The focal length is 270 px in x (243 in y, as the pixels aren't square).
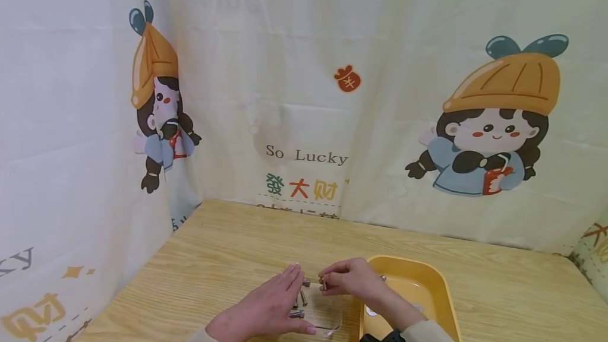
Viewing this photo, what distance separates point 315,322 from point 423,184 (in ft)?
1.403

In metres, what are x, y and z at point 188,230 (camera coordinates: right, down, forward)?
(-0.294, 0.168, 0.704)

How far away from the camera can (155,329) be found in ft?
1.556

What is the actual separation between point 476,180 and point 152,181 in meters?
0.702

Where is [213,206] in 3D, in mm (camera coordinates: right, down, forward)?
(-262, 115, 802)

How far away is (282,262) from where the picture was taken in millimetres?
618

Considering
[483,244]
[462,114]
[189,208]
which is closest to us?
[462,114]

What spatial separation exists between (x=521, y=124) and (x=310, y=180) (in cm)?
48.3

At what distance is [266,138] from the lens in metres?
0.702

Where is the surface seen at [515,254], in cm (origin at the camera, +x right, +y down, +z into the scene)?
(53.5, 23.4, 66.4)

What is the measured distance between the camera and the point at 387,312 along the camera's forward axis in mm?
385

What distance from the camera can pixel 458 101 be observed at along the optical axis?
0.553 meters

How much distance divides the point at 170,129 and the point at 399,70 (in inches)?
20.71

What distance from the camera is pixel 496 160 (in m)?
0.592

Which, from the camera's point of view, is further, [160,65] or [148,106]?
[160,65]

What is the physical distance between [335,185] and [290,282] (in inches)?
12.88

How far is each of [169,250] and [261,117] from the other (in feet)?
1.344

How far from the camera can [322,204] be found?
76.4cm

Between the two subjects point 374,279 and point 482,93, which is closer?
point 374,279

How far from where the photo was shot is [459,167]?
2.005 feet

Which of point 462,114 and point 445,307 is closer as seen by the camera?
point 445,307

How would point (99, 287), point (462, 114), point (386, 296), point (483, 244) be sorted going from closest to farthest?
1. point (386, 296)
2. point (99, 287)
3. point (462, 114)
4. point (483, 244)

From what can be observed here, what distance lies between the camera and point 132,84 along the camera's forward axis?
46.6 cm
